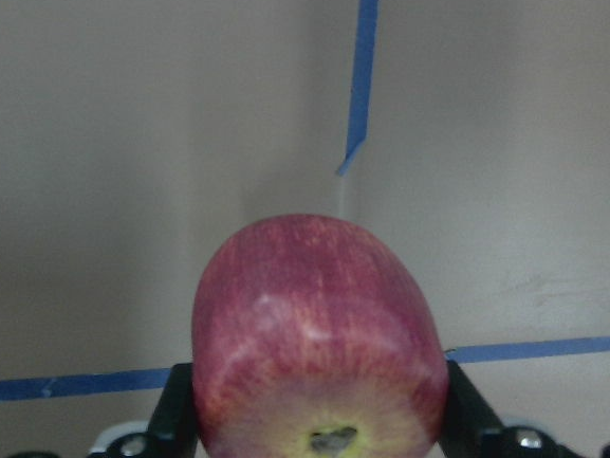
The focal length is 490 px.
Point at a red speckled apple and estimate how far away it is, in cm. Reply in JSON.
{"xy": [319, 362], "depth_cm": 12.3}
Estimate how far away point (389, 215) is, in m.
0.251
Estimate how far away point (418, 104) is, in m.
0.246
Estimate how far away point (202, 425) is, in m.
0.131
